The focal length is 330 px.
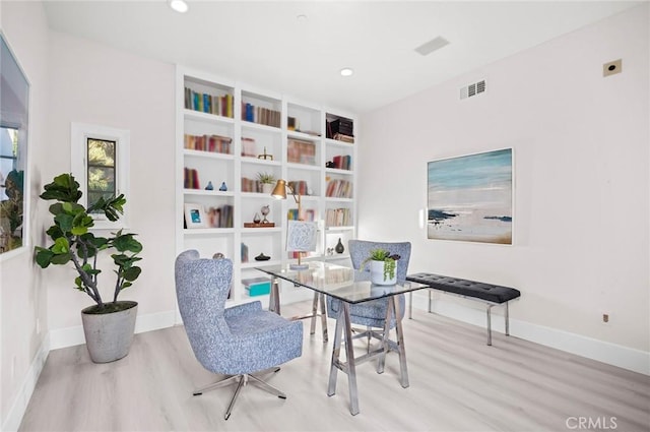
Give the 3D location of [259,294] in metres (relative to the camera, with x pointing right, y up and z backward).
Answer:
(-0.83, -0.99, -4.11)

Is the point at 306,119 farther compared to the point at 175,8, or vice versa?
the point at 306,119

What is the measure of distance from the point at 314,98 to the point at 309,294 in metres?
2.76

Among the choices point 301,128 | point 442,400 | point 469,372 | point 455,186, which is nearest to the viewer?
point 442,400

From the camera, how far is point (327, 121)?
5.00 metres

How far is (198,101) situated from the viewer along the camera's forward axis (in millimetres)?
3762

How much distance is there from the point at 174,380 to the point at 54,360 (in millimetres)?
1183

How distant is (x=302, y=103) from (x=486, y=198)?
269cm

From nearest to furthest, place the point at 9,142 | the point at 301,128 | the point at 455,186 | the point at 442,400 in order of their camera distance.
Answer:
the point at 9,142, the point at 442,400, the point at 455,186, the point at 301,128

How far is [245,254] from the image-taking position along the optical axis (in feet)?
13.5

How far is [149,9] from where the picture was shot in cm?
261

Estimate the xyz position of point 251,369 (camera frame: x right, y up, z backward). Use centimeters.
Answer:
(-43, -90, -191)

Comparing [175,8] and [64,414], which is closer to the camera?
[64,414]

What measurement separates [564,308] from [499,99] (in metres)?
2.15

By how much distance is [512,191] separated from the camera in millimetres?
3291

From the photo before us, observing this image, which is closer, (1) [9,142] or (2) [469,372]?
(1) [9,142]

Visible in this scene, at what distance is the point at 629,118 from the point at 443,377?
8.31ft

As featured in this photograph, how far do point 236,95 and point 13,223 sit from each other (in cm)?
267

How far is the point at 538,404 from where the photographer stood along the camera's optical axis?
2.09 m

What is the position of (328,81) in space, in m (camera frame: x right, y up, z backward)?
(0.04, 1.63, -3.96)

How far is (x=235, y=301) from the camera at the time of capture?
3.95 meters

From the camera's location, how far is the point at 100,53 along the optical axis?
10.3 ft

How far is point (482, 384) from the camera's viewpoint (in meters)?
2.33
